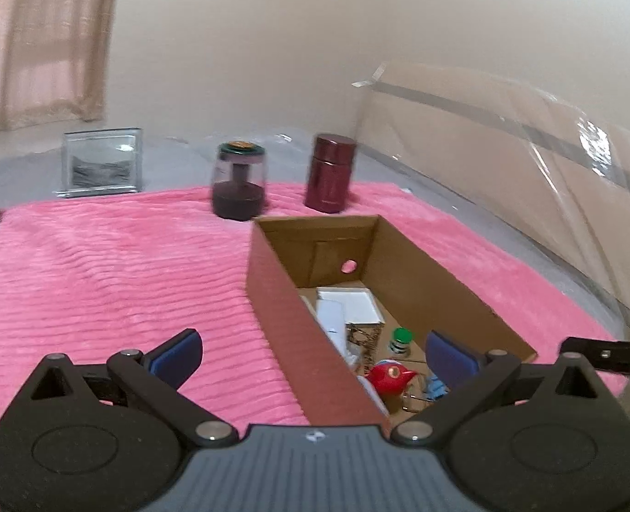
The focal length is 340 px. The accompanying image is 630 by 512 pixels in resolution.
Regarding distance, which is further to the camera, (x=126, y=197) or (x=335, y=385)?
(x=126, y=197)

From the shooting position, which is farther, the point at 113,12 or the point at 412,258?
the point at 113,12

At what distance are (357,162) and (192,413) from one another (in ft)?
4.678

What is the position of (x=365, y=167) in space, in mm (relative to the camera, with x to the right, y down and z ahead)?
(204, -356, 1347)

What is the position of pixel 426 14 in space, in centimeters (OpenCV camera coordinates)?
(52.1, -112.4, 125.1)

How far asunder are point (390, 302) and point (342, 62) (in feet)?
4.495

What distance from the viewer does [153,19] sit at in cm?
98.6

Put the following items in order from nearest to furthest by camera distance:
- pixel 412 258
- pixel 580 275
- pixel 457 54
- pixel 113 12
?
pixel 412 258
pixel 580 275
pixel 113 12
pixel 457 54

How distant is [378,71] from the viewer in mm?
1544

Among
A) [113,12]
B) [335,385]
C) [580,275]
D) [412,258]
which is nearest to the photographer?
[335,385]

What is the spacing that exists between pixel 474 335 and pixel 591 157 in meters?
0.824

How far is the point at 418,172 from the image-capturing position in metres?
1.362

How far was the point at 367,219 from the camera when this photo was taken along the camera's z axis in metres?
0.529

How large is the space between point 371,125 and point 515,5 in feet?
3.082

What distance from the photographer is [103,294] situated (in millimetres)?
441

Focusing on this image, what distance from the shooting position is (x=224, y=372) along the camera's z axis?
0.378 m

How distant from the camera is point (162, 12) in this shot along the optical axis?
990mm

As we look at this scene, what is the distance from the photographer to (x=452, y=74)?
46.65 inches

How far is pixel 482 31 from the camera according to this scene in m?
1.034

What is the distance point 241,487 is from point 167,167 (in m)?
1.074

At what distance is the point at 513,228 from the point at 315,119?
103.8 centimetres

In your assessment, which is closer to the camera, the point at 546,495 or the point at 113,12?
the point at 546,495

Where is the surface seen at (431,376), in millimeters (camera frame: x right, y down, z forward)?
(155, 161, 420)
